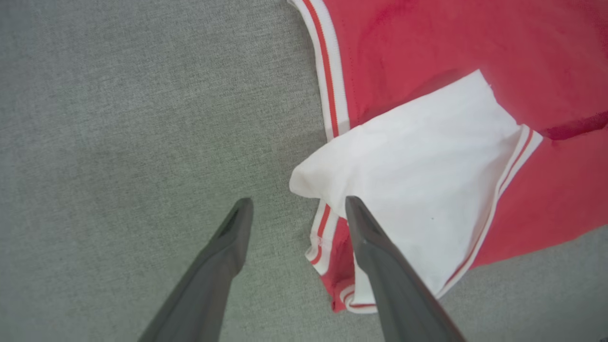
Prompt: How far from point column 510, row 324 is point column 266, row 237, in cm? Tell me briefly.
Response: As the crow flies, point column 266, row 237 to point column 510, row 324 is 21.6cm.

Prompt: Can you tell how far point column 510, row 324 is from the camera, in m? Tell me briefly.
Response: The range from the camera to point column 510, row 324 is 0.177m.

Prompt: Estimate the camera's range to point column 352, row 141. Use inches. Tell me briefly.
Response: The camera is separated from point column 352, row 141 by 5.2in.

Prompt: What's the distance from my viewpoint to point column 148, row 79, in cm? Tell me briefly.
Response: Point column 148, row 79 has a depth from the camera of 13.5cm.

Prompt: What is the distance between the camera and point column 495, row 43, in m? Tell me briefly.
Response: The distance from the camera to point column 495, row 43 is 0.148m.

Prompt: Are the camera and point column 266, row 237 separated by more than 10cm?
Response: Yes.

